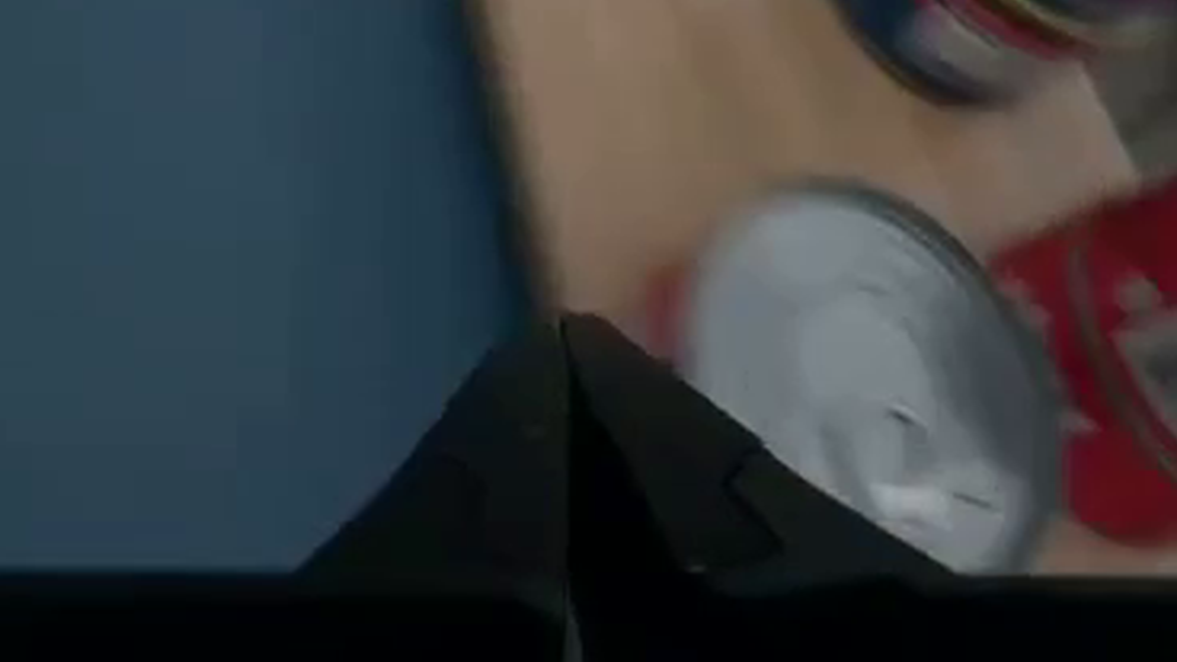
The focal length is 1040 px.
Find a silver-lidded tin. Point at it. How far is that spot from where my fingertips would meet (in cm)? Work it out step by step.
Where the fingertips would meet: pixel (549, 360), depth: about 10.9 cm
Silver-lidded tin: pixel (858, 340), depth: about 20.8 cm
Ahead = object depth - fingertip depth = 20.8 - 10.9 = 9.9 cm
Right of the fingertips: about 7.2 cm
Down from the fingertips: about 1.3 cm
Straight-line distance = sqrt(ahead^2 + right^2 + down^2) = sqrt(9.9^2 + 7.2^2 + 1.3^2) = 12.3 cm
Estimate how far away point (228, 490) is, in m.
0.225
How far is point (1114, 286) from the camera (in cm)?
22.1
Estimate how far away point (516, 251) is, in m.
0.276
